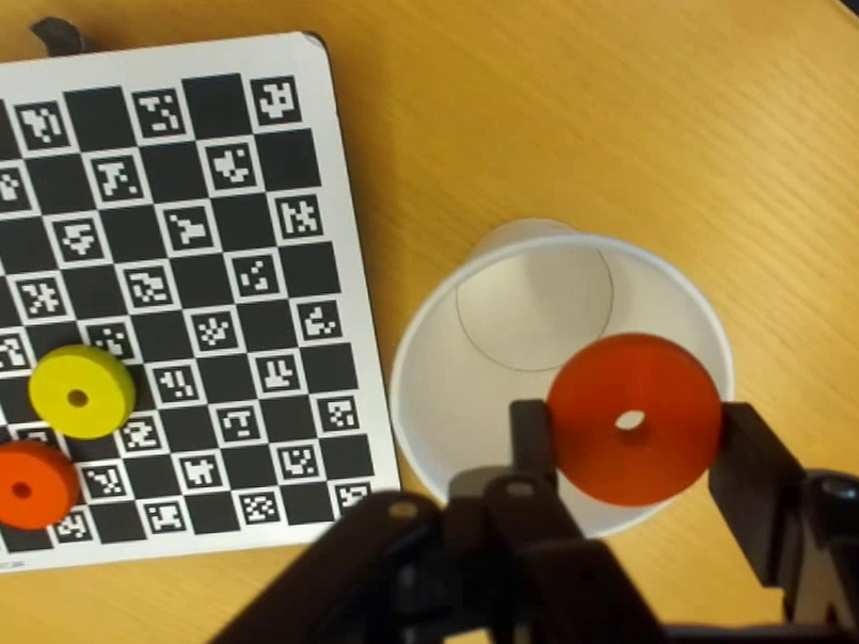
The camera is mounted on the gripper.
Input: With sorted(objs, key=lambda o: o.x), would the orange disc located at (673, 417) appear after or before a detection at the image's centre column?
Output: after
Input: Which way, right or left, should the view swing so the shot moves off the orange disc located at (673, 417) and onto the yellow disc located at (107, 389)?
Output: left
